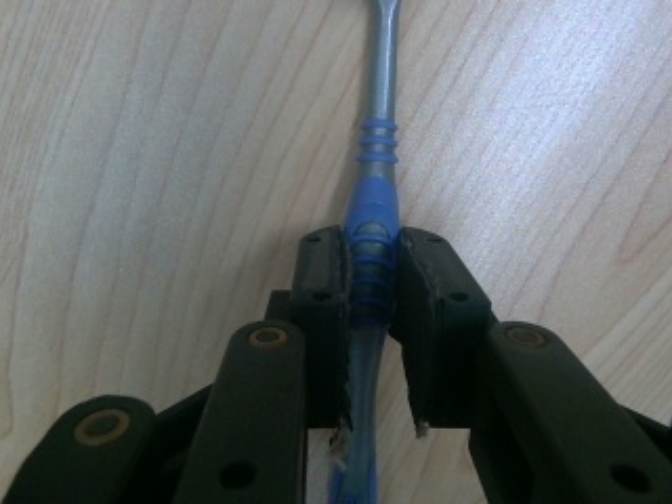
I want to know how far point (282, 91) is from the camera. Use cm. 10.3 cm
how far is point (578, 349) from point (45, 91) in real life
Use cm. 14.4 cm
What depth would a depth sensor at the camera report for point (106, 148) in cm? 10.6 cm
